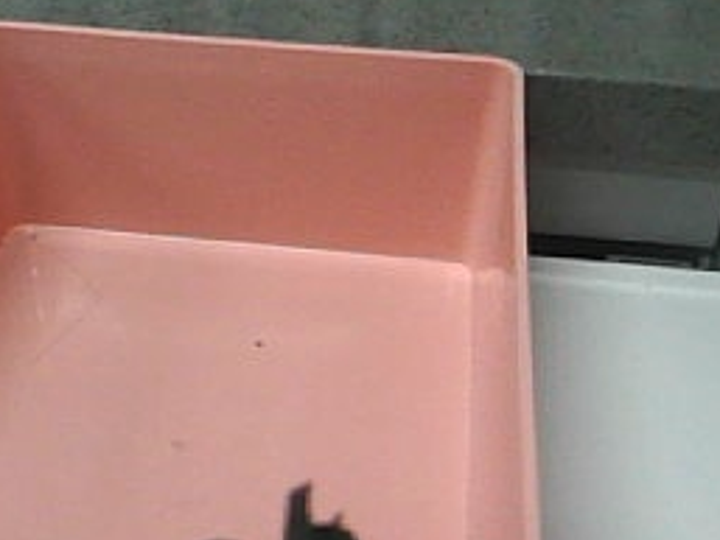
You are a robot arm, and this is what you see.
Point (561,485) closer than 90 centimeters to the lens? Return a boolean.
true
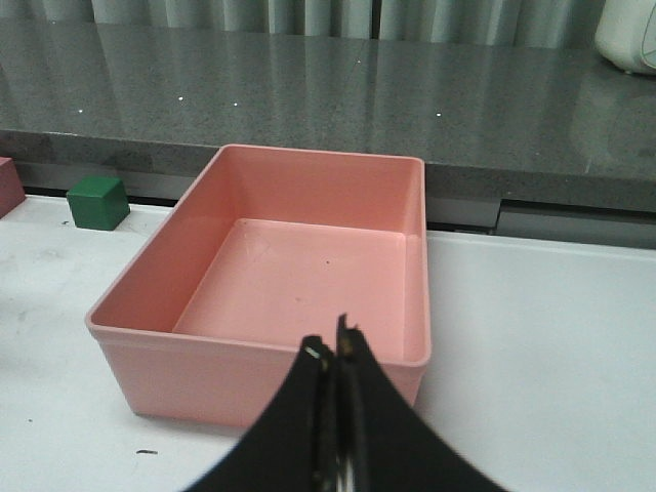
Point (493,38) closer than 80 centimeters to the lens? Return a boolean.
false
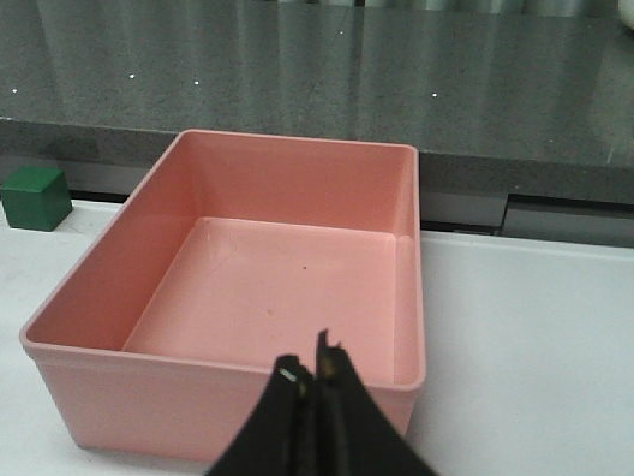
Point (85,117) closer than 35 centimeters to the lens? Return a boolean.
false
